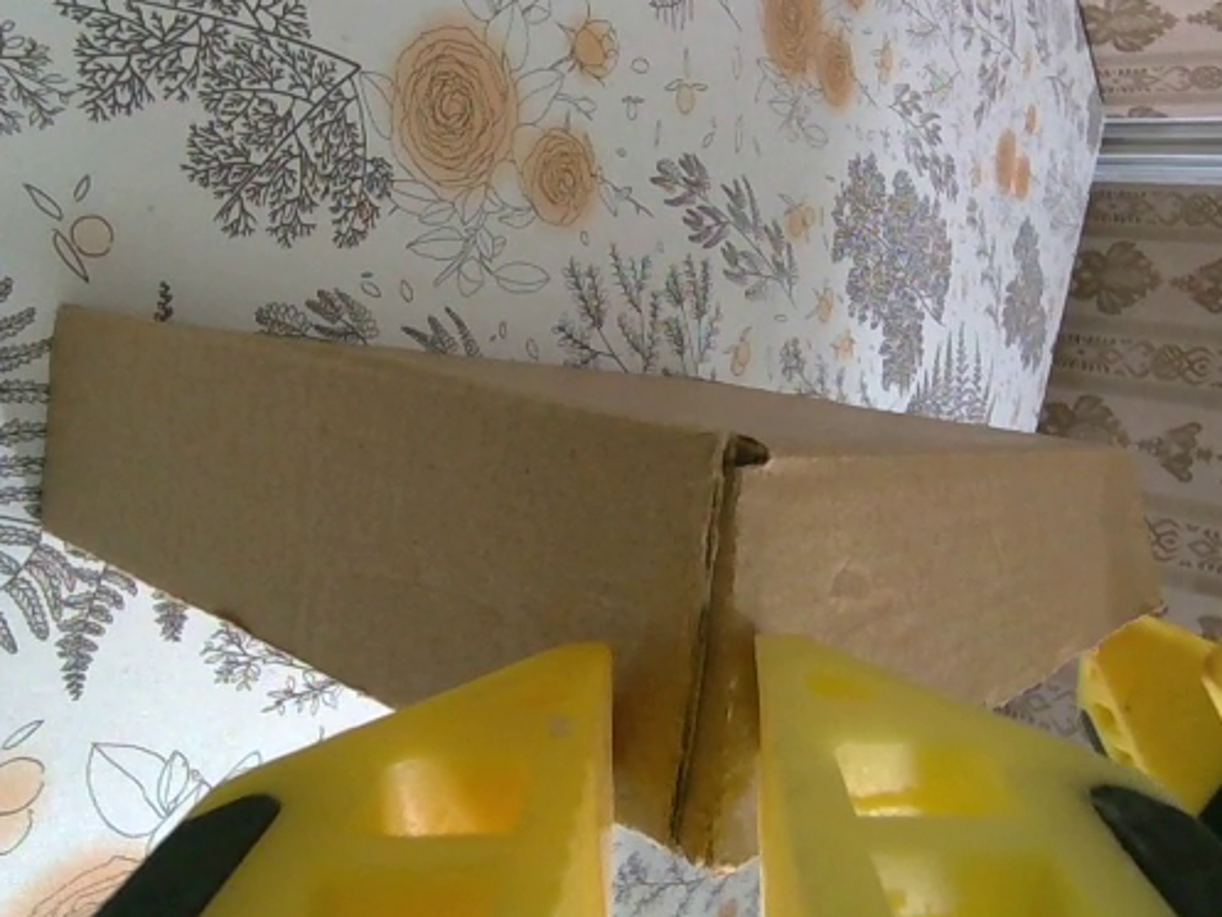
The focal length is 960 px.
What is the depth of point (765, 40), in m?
0.348
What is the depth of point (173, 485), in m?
0.145
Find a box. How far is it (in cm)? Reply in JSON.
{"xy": [414, 519], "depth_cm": 11.3}
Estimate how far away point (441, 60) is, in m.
0.229
